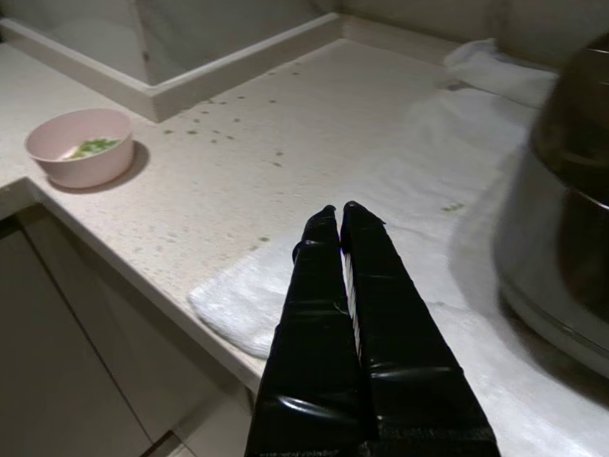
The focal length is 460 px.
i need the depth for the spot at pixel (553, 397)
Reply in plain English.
Relative to the camera, the spot at pixel (553, 397) sits at a depth of 32.0 centimeters.
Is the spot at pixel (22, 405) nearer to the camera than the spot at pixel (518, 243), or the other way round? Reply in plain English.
For the spot at pixel (518, 243) versus the spot at pixel (22, 405), closer to the camera is the spot at pixel (518, 243).
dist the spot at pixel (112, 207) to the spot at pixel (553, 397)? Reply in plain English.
The real-world distance between the spot at pixel (112, 207) and the spot at pixel (553, 397) is approximately 44.7 centimeters.
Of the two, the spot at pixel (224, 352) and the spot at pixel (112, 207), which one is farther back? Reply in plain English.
Checking the spot at pixel (224, 352) against the spot at pixel (112, 207), the farther from the camera turns out to be the spot at pixel (112, 207).
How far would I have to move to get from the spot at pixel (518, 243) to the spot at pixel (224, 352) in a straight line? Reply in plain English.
The spot at pixel (518, 243) and the spot at pixel (224, 352) sit about 23.7 centimeters from each other.
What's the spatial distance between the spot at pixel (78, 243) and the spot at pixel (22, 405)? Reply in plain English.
The actual distance between the spot at pixel (78, 243) and the spot at pixel (22, 405) is close to 29.4 centimeters.
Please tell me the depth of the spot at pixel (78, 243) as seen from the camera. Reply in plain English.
The z-distance from the camera to the spot at pixel (78, 243) is 63.5 centimeters.
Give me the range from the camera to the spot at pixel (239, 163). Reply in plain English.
The spot at pixel (239, 163) sits 56.2 centimeters from the camera.
